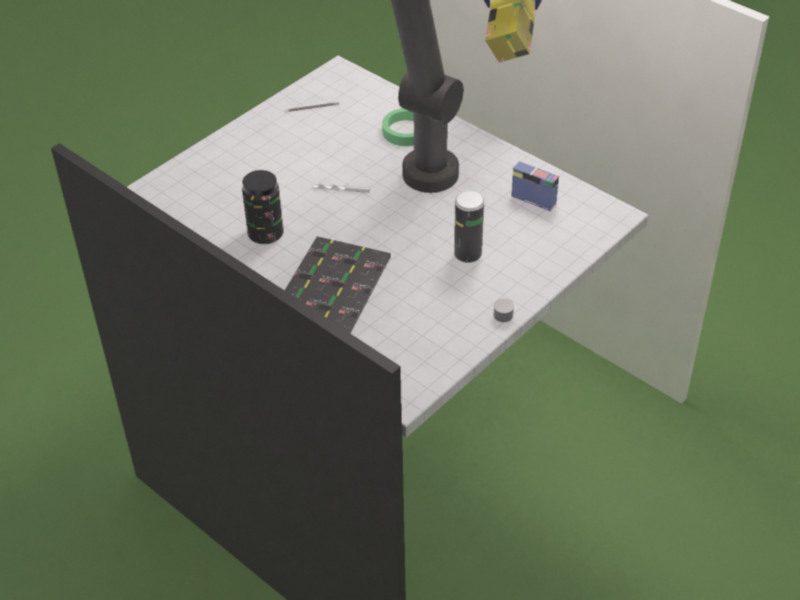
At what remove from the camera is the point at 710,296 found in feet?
11.28

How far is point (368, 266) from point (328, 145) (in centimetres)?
38.4

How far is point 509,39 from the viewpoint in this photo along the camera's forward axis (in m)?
2.51

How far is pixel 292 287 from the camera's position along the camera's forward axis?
230.5 centimetres

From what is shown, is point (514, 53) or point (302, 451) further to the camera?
point (514, 53)

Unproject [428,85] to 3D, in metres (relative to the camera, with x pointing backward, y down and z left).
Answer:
(-2.332, -0.390, -0.052)

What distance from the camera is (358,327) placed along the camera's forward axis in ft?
7.37

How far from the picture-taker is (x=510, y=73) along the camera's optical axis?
2.95 meters

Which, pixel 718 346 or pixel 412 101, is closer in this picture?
pixel 412 101

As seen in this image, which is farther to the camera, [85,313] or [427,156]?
[85,313]

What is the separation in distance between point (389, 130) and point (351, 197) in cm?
19.7

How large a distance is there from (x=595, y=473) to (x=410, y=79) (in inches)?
45.17

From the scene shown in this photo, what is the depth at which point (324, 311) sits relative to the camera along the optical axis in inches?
88.99

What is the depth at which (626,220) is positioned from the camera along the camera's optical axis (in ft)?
8.00

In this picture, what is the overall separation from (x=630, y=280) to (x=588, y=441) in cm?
40.1

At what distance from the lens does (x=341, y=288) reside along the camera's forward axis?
2301mm

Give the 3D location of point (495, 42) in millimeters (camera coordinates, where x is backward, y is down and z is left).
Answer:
(-2525, -507, -188)
